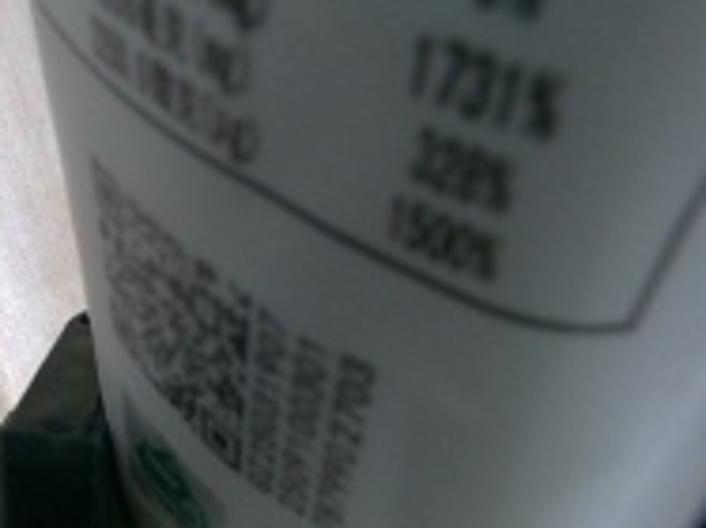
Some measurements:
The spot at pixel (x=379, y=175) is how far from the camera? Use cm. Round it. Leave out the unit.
4
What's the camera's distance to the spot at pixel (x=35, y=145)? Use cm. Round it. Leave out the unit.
19
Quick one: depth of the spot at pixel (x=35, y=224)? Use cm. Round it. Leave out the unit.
18
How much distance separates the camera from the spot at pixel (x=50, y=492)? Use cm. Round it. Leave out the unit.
7
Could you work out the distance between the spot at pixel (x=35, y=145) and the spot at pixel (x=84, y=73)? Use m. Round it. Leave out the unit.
0.15
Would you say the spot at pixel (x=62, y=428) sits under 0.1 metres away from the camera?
yep
